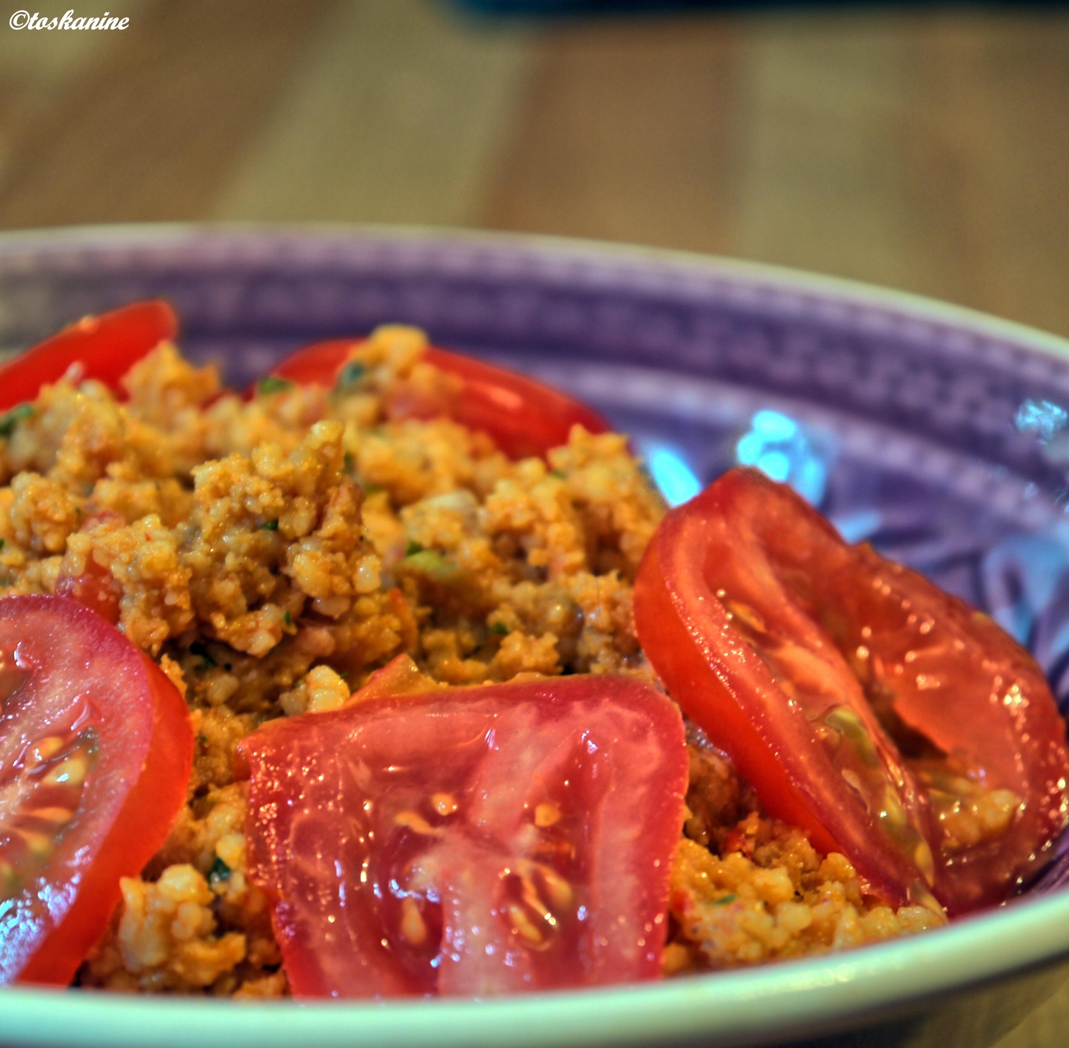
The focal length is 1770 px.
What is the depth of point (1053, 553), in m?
0.208
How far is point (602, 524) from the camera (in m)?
0.194
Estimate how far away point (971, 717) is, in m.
0.193
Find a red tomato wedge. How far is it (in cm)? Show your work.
Location: (470, 837)
Edges: (249, 862), (679, 811)
Apparent size = sqrt((679 - 249)^2 + (862 - 811)^2) = 433 px
Physical size ≈ 4.0 cm
Distance = focal length * physical size / apparent size = 1770 * 4.0 / 433 = 16.4 cm
